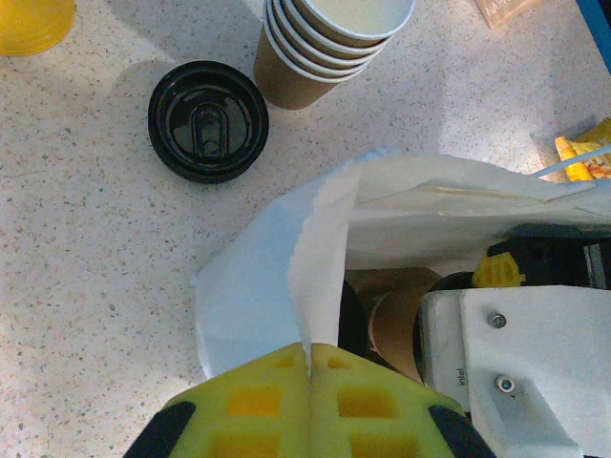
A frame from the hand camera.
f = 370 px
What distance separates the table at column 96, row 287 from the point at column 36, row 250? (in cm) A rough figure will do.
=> approximately 5 centimeters
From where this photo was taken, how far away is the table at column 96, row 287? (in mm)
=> approximately 282 millimeters
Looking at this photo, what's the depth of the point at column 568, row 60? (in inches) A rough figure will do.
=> approximately 20 inches
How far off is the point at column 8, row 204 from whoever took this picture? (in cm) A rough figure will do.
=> approximately 27 centimeters
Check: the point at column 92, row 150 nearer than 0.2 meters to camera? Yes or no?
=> no
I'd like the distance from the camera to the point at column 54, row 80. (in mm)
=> approximately 287 millimeters
